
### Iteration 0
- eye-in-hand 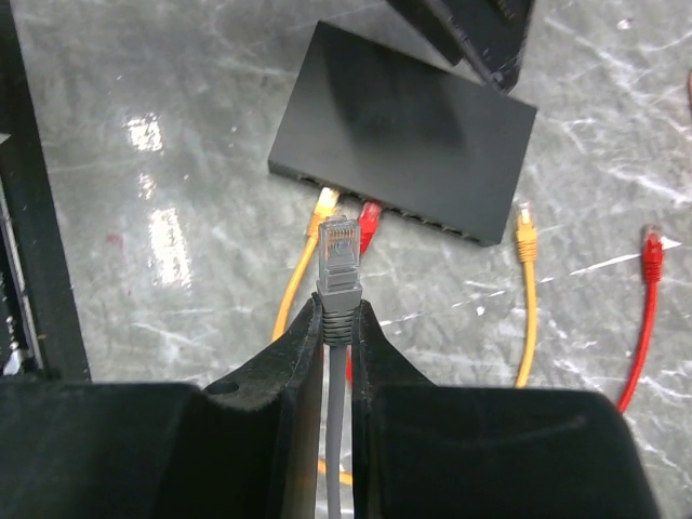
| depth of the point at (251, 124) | 11.2 inches |
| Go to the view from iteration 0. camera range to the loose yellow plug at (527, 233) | 11.7 inches |

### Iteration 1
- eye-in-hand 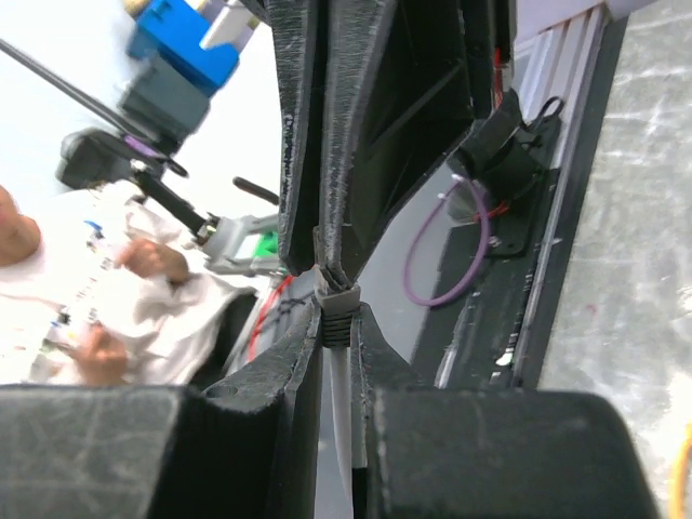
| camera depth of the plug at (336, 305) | 5.1 inches |

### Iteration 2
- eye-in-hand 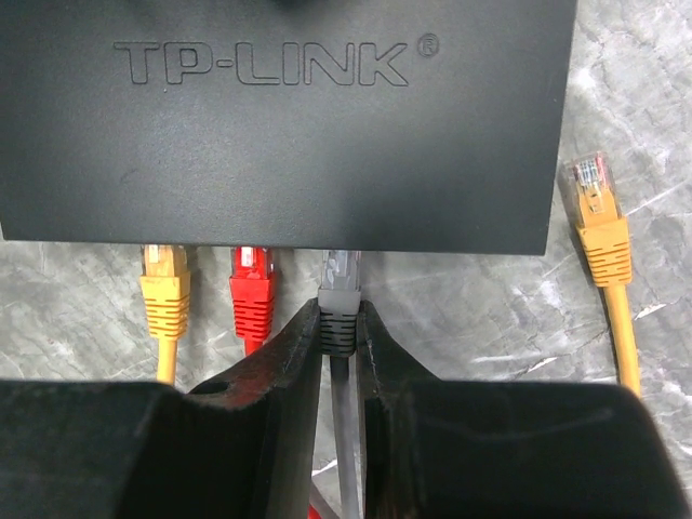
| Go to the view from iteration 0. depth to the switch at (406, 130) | 10.7 inches |
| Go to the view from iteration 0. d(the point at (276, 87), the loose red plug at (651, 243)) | 11.6 inches |
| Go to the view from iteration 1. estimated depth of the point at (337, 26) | 4.3 inches |
